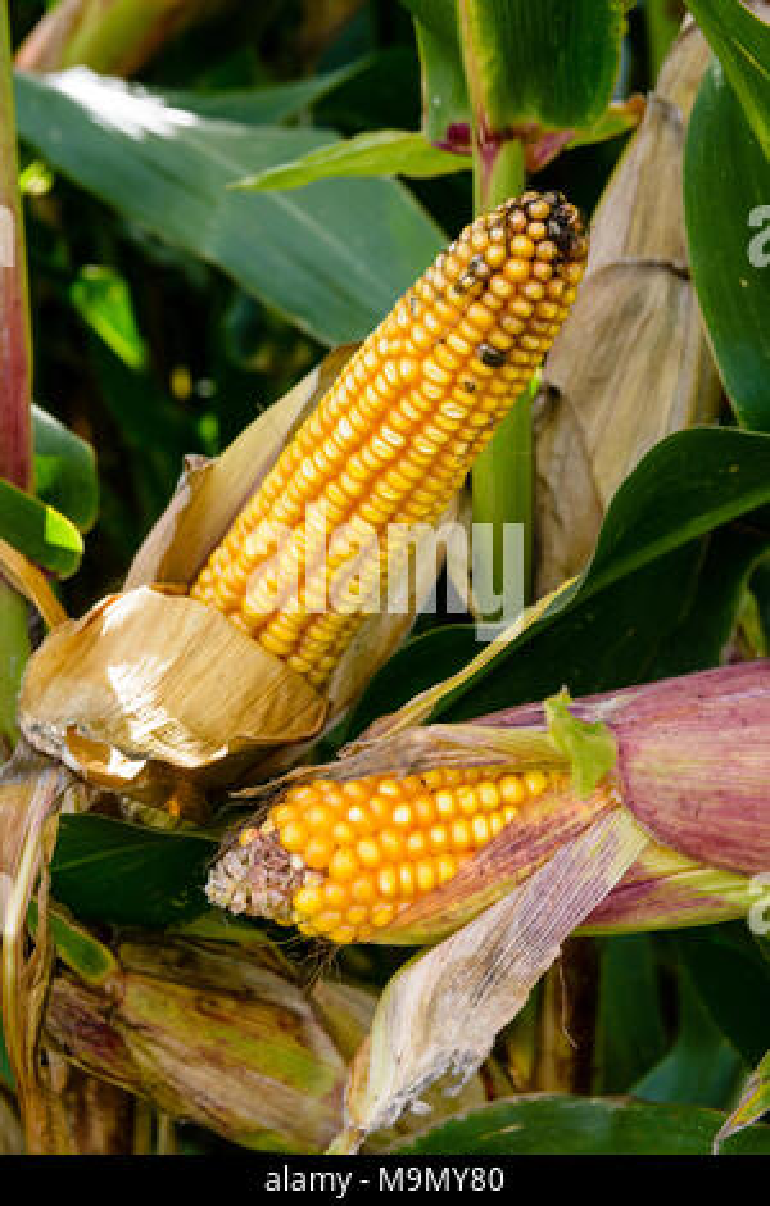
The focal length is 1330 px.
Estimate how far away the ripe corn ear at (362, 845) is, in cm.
56.1
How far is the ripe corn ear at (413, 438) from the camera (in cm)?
58.9
